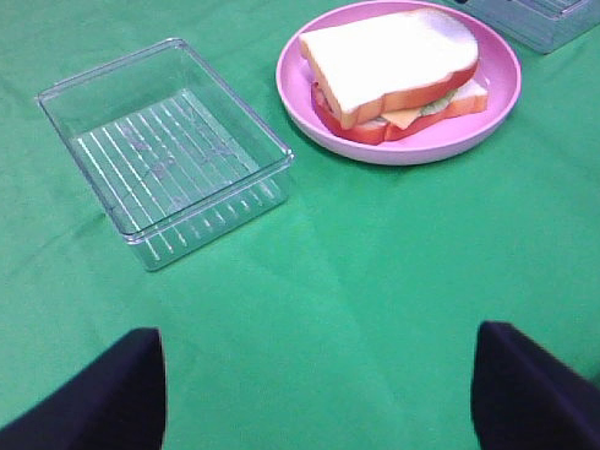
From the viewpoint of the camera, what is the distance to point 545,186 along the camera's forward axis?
46.7cm

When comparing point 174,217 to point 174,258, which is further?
point 174,258

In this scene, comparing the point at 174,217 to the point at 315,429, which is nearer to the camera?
the point at 315,429

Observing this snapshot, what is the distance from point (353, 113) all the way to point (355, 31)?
10.0 cm

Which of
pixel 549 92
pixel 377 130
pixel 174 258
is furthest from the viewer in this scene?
pixel 549 92

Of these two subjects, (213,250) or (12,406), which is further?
(213,250)

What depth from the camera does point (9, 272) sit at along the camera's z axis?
1.459 feet

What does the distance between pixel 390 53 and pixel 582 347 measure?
10.69 inches

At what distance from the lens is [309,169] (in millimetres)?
493

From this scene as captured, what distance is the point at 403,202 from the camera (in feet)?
1.524

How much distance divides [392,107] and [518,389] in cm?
40.3

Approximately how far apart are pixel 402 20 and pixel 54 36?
0.360 metres

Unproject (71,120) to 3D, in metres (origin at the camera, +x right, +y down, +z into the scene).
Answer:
(-0.196, -0.090, 0.526)

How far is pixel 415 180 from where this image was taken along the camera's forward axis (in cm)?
47.8

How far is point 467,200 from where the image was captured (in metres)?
0.463

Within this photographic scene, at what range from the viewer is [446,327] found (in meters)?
0.396

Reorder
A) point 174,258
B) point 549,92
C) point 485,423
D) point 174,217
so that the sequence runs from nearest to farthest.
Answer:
1. point 485,423
2. point 174,217
3. point 174,258
4. point 549,92

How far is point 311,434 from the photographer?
1.175 feet

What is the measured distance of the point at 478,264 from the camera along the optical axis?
426 mm

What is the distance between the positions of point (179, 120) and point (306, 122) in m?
0.124

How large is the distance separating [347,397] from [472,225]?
0.537 ft

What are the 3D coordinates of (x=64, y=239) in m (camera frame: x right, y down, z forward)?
(-0.176, 0.011, 0.460)

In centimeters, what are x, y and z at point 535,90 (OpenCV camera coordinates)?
(21.2, -12.1, 53.8)
